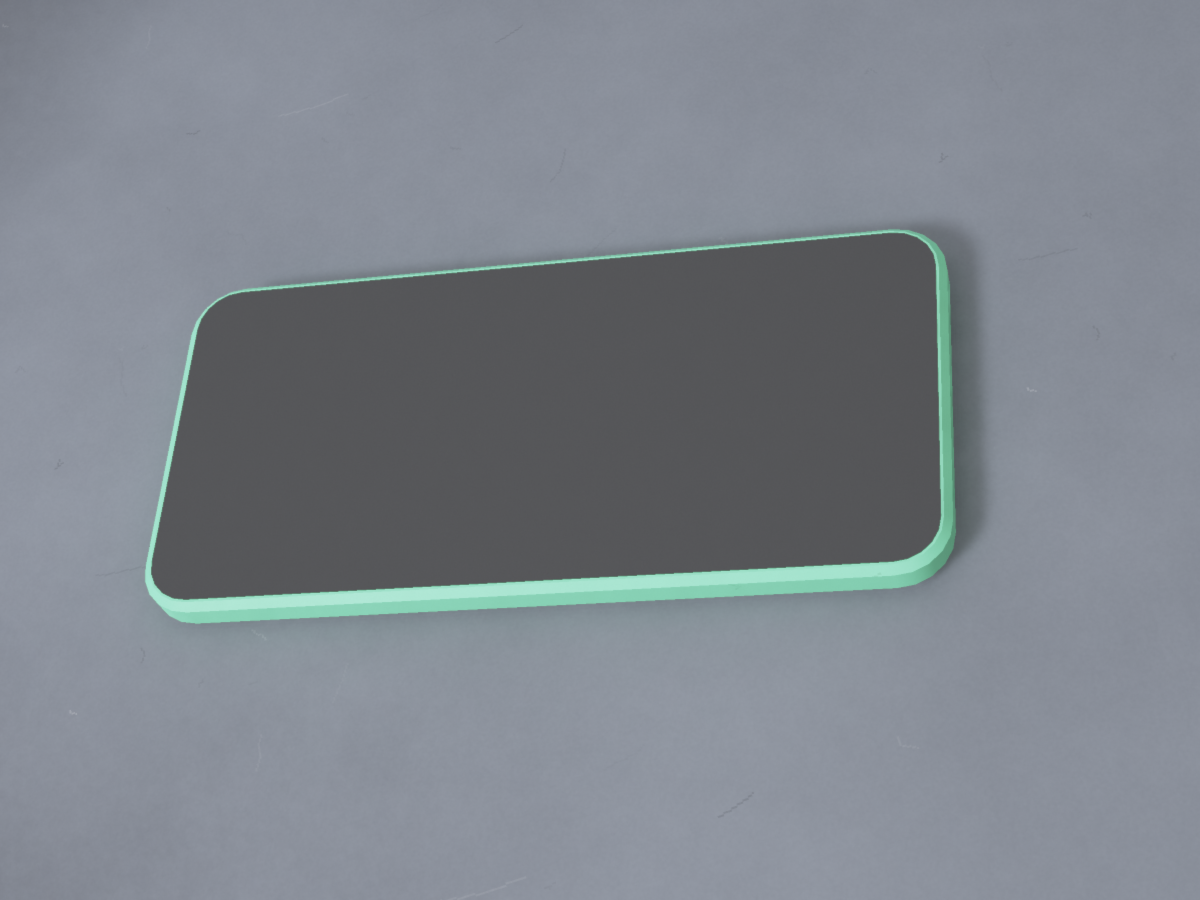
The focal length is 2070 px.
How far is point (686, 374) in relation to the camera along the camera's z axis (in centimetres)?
40.6

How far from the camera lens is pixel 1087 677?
36.3 cm

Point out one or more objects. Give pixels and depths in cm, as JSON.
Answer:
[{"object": "phone", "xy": [565, 434], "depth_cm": 40.6}]

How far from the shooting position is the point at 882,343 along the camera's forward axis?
39.9 cm

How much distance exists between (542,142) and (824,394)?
10.1cm

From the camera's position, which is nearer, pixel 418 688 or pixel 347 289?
pixel 418 688

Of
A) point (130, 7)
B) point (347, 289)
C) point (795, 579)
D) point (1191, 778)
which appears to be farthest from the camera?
point (130, 7)

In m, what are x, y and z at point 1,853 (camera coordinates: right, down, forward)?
(-0.115, 0.078, 0.398)

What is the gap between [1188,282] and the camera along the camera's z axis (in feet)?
1.31

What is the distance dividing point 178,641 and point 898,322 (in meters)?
0.16

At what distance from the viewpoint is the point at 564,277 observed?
42.6cm

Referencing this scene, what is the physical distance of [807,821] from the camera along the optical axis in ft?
1.19

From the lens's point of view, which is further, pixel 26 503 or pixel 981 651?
pixel 26 503

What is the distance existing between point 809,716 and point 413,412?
0.10 m

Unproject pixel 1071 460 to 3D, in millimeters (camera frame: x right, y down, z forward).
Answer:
(88, 2, 385)

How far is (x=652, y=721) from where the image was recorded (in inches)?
14.91

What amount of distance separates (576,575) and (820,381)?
0.198 ft

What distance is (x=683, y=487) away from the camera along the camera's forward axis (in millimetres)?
393
